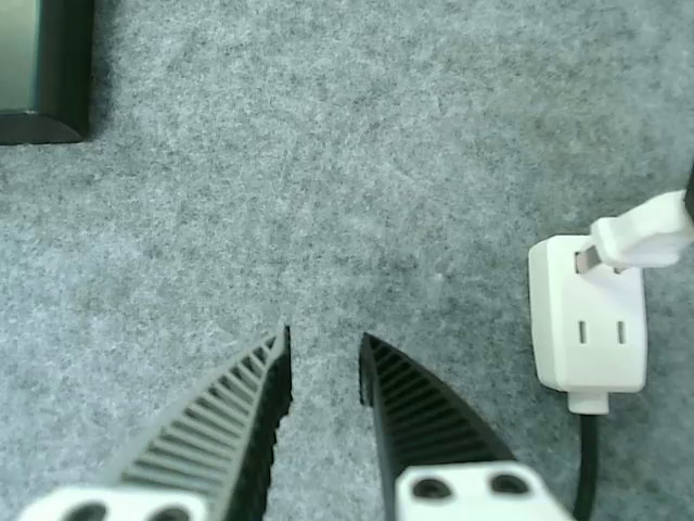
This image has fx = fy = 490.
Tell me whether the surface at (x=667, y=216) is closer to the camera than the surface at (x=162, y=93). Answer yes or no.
yes
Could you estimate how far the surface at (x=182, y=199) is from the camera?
Close to 0.16 m.
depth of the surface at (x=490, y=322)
That's 0.16 m.
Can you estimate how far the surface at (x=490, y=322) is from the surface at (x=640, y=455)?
It comes to 0.06 m.
